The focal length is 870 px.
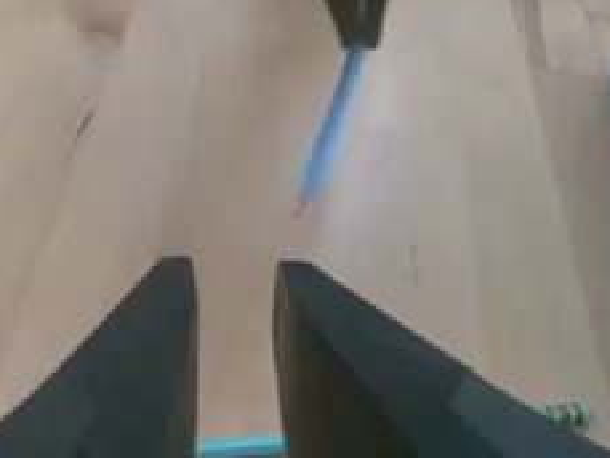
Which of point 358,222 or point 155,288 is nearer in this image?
point 155,288

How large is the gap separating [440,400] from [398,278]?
12.57 inches

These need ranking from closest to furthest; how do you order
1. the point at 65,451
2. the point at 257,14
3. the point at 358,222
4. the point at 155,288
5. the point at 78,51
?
the point at 65,451 < the point at 155,288 < the point at 358,222 < the point at 78,51 < the point at 257,14

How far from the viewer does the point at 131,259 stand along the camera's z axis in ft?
1.201

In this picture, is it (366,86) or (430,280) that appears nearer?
(430,280)

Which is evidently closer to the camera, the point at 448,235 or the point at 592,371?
the point at 592,371

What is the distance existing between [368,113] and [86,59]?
157 millimetres

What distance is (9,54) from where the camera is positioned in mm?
452

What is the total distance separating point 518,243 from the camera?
0.419m

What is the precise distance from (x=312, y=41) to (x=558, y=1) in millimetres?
186

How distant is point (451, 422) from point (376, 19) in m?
0.328

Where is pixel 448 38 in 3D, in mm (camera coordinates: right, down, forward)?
(85, -116, 538)

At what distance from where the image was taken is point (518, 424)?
0.069 meters

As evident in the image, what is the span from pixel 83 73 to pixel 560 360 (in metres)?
0.271

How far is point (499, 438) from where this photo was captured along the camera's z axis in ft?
0.217

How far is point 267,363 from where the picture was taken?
0.344 m

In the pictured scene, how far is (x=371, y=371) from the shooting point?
0.077 metres

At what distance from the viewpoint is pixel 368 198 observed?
1.386 feet

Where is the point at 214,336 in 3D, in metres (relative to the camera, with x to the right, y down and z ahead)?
(-0.037, 0.043, 0.347)

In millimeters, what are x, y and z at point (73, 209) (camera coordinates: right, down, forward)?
(-105, -9, 381)

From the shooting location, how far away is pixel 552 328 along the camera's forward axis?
15.23 inches

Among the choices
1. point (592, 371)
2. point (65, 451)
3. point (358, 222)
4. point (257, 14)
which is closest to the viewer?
point (65, 451)
